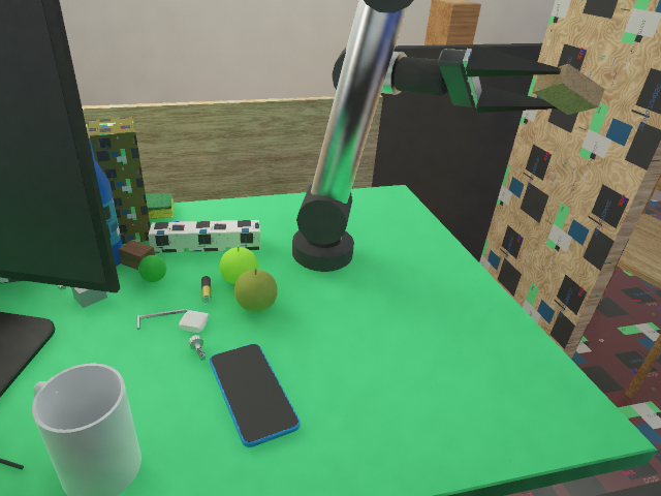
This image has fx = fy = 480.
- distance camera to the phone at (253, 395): 569 mm
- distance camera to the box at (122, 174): 765 mm
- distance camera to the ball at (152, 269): 721 mm
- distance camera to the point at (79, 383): 462 mm
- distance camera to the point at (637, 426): 1703 mm
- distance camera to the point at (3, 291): 699 mm
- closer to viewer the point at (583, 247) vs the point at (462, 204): the point at (583, 247)
